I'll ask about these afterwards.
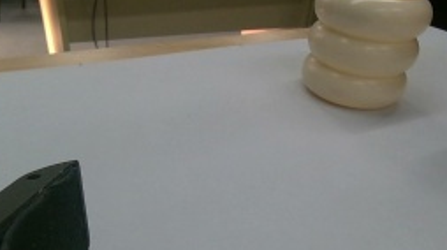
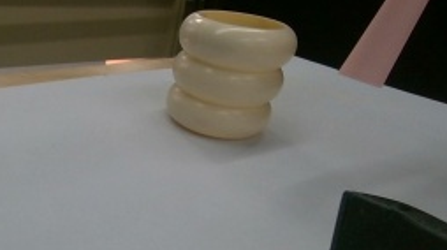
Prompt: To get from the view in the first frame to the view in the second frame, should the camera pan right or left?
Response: right

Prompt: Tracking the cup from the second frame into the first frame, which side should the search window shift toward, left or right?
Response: right

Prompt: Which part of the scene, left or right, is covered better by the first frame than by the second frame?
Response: left

